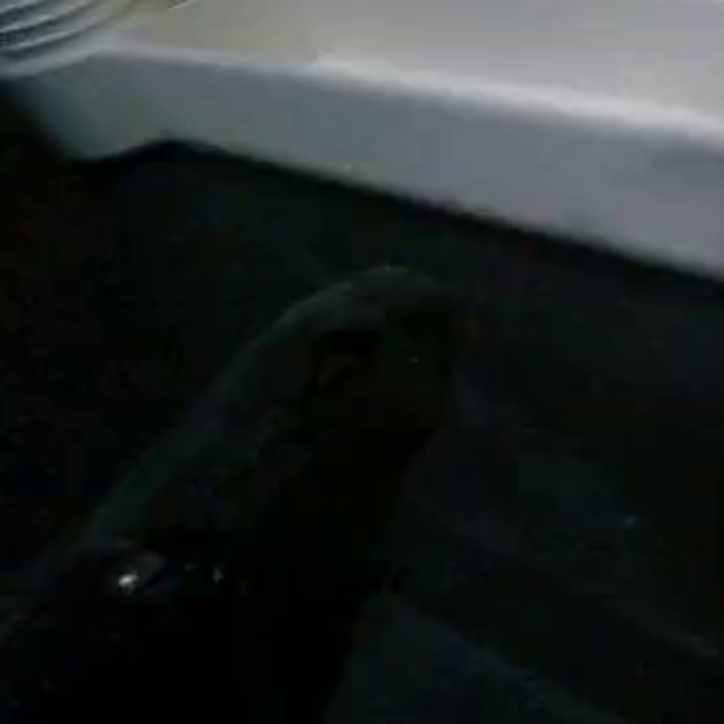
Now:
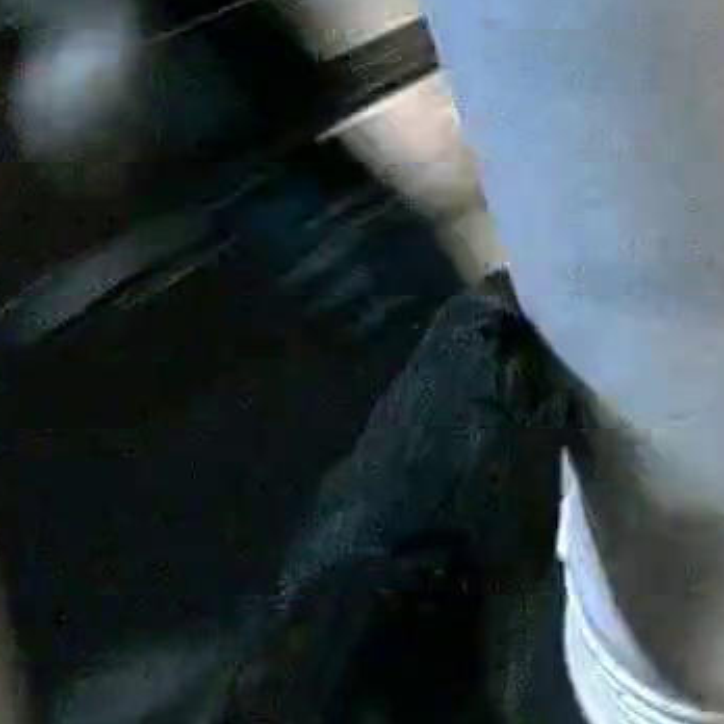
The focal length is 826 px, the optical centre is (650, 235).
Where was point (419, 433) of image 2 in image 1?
on the gripper
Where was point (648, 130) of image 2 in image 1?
moved
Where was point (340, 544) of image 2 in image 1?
on the gripper
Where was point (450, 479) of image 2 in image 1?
on the gripper
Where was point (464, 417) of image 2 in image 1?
on the gripper
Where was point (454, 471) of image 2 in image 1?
on the gripper
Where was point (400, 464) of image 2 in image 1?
on the gripper
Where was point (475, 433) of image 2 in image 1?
on the gripper
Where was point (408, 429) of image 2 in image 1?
on the gripper
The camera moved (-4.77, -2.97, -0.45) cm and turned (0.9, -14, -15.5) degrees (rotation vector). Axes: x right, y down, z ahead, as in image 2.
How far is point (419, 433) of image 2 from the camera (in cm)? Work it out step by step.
In image 1: it moves with the camera, so can't triangulate
Estimated depth: about 6.4 cm
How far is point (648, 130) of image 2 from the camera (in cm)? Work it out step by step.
In image 1: it moved, so can't triangulate
Estimated depth: about 5.7 cm
